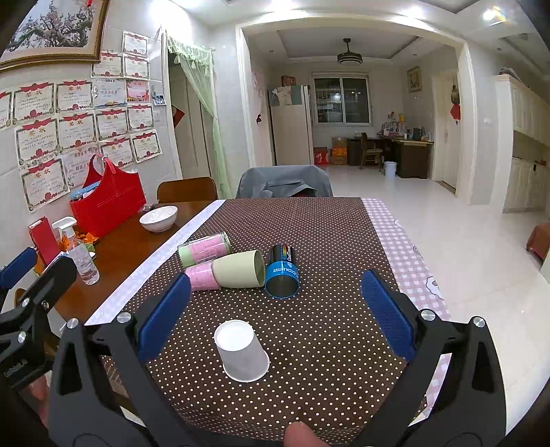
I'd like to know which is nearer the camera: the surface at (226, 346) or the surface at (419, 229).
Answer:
The surface at (226, 346).
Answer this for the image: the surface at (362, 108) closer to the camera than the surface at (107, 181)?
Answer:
No.
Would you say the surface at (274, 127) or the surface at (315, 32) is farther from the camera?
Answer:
The surface at (274, 127).
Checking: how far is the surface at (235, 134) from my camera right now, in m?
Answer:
2.38 m.
